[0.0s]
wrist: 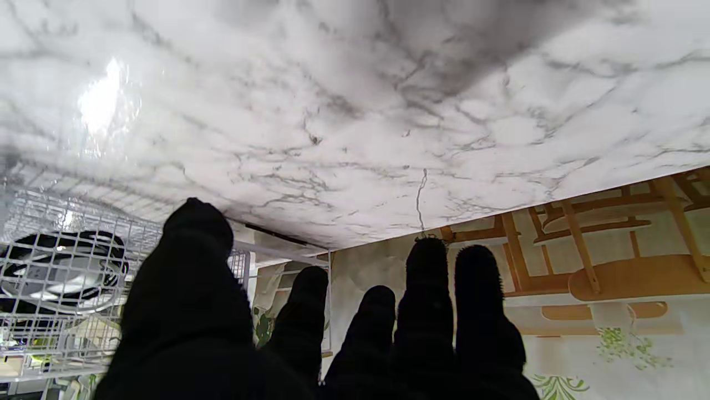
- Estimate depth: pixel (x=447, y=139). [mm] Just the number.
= 222
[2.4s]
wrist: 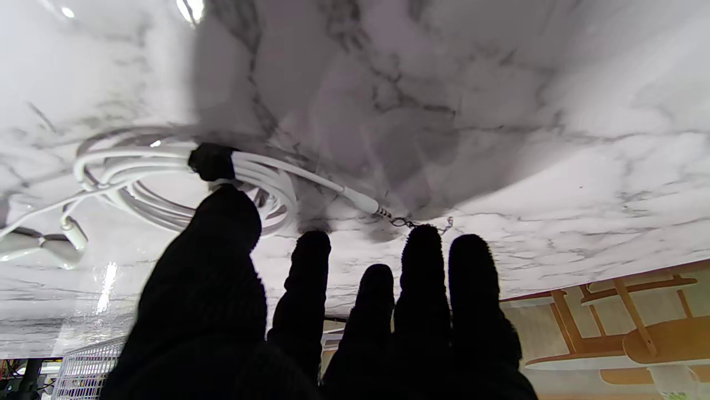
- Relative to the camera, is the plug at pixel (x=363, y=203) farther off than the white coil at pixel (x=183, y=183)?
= Yes
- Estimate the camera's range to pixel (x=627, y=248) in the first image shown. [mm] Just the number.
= 451
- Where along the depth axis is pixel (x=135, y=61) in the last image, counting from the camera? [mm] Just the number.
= 64
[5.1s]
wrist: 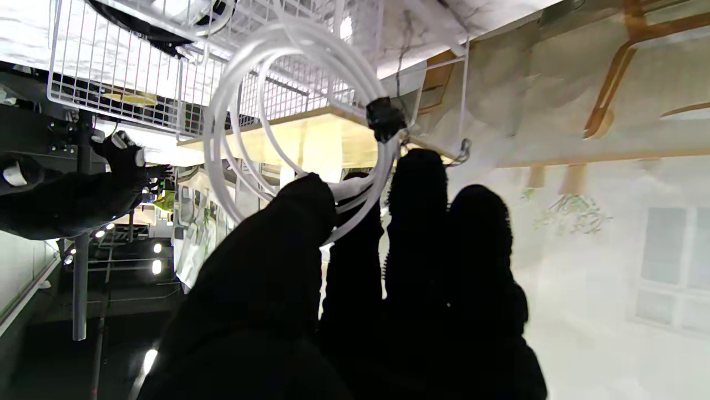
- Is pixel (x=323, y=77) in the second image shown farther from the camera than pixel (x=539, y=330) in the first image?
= No
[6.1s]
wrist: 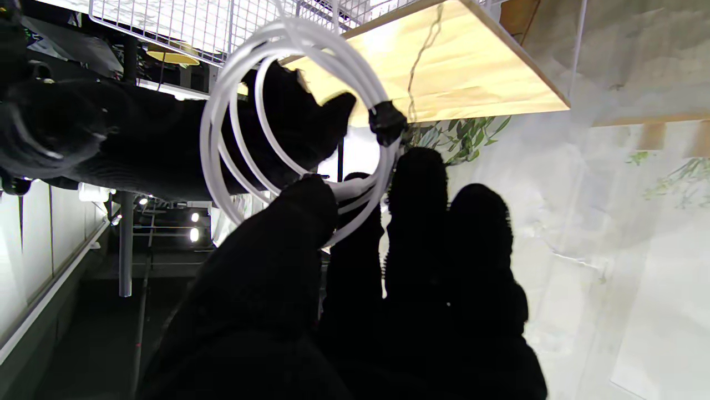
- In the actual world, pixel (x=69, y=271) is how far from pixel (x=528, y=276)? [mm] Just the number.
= 5355
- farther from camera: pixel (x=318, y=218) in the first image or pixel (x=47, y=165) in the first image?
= pixel (x=318, y=218) in the first image
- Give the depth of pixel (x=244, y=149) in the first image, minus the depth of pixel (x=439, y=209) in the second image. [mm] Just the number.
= 82
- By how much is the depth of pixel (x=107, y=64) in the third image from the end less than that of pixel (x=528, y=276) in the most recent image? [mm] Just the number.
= 458
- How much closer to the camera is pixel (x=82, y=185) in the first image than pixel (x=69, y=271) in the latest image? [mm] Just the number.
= 3706
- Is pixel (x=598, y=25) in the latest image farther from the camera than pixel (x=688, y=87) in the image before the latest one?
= Yes
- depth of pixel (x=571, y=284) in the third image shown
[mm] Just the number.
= 446
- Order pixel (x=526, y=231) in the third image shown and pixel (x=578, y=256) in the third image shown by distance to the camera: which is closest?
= pixel (x=578, y=256) in the third image shown
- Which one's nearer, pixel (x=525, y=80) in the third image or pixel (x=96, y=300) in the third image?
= pixel (x=525, y=80) in the third image
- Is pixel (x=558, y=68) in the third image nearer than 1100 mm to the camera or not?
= Yes
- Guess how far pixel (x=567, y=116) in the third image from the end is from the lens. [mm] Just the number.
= 92
